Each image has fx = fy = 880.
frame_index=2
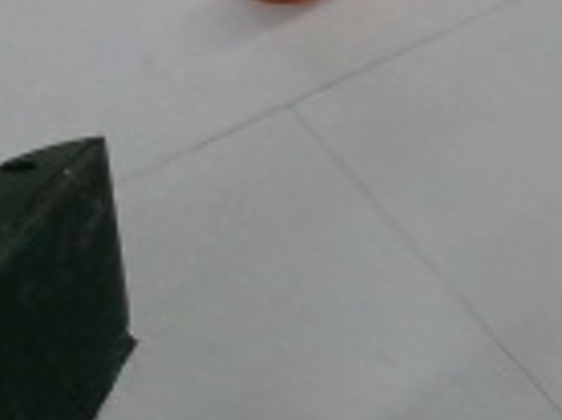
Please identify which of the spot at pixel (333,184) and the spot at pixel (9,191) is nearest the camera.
the spot at pixel (9,191)
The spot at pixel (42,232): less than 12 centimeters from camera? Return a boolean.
true
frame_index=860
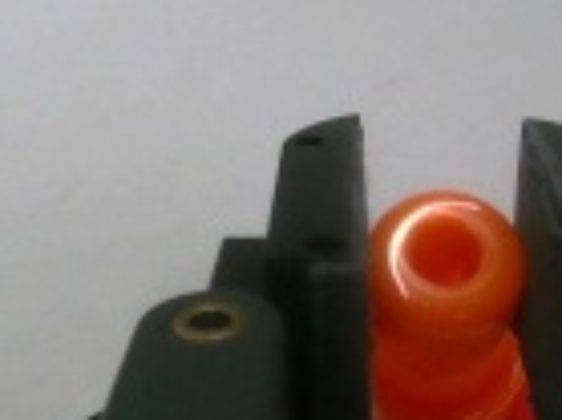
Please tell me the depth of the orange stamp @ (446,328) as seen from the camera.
9.8 centimeters
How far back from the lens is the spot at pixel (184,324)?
7.7 centimeters
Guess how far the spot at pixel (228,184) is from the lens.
18.1 centimeters
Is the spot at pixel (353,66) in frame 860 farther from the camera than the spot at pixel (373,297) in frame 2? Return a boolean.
true
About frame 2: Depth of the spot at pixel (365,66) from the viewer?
20.3 centimeters
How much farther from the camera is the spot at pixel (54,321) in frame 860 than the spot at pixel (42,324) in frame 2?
7.0 centimeters
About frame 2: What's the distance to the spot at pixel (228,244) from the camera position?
17.4 centimeters
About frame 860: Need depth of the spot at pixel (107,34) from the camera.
20.9 centimeters
